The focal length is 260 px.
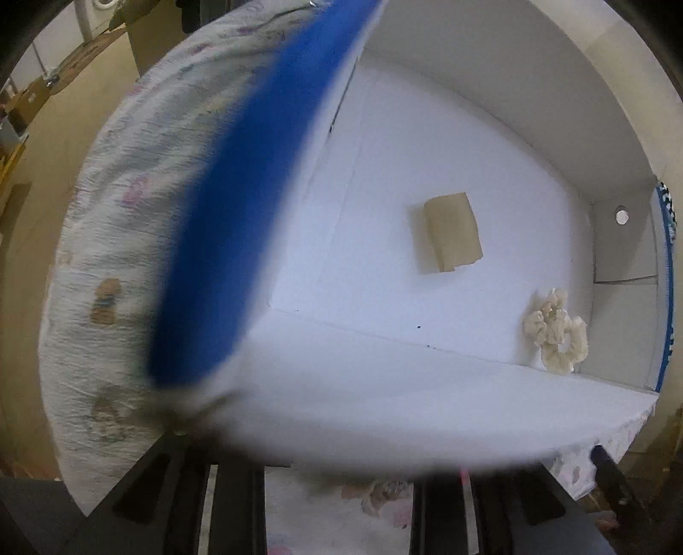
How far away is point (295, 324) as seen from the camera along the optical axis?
12.8 cm

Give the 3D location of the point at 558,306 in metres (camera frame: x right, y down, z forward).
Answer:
(0.169, 0.012, 0.150)

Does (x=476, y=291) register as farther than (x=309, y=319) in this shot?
Yes

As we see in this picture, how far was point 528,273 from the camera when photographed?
0.548 ft

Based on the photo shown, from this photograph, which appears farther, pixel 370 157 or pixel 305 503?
pixel 370 157

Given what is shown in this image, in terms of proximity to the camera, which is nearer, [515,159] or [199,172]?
[199,172]

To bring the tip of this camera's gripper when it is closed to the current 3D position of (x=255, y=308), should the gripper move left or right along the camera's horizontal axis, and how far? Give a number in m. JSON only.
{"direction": "left", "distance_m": 0.040}

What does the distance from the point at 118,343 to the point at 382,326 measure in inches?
5.66

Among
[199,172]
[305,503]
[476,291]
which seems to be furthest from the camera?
[476,291]

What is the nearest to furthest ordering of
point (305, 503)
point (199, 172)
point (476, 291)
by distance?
point (305, 503) < point (199, 172) < point (476, 291)

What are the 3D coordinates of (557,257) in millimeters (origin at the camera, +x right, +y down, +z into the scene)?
(201, -30, 178)

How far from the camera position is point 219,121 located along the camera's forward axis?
0.138 meters

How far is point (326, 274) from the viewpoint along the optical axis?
0.443 ft

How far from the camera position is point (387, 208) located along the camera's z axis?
144mm

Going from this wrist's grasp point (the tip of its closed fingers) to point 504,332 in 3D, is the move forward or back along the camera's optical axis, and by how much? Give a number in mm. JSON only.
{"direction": "forward", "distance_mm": 28}

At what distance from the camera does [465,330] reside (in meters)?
0.151

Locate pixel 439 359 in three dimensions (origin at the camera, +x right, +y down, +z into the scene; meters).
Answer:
(0.058, 0.039, 0.140)

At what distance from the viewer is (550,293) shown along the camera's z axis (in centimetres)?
15.6

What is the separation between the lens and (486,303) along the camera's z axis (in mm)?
156

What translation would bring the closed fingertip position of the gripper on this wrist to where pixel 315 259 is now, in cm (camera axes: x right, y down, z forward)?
(-1.1, -5.1, 0.4)

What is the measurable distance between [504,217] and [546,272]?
6.7cm

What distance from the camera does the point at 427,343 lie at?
0.475ft

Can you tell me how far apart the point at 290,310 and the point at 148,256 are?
84mm

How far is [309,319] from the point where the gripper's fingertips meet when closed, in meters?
0.025

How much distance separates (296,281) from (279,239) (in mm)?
23

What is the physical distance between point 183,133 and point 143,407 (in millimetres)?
167

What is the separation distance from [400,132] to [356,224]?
0.249ft
